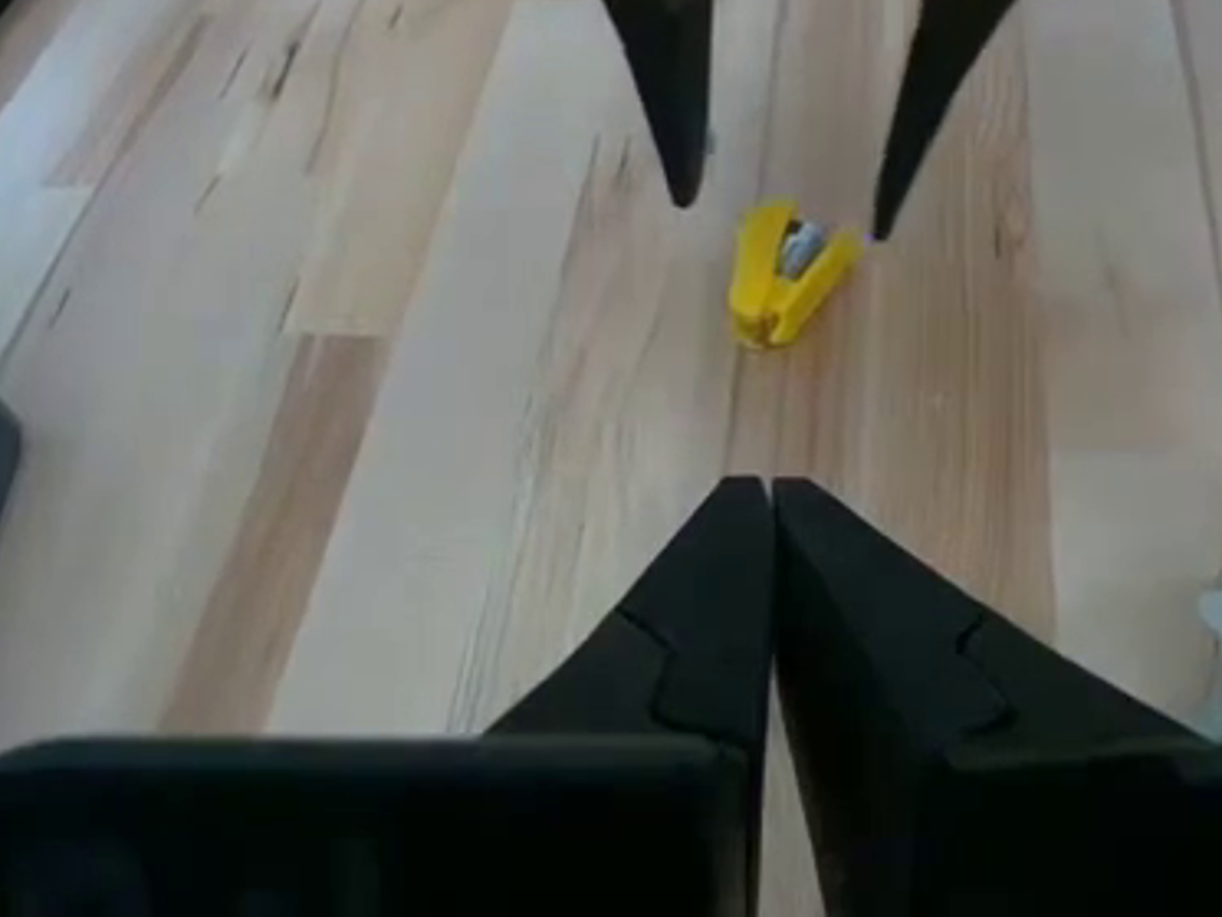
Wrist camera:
Input: Is the small yellow stapler more than 2 in wide, edge to edge?
Output: No
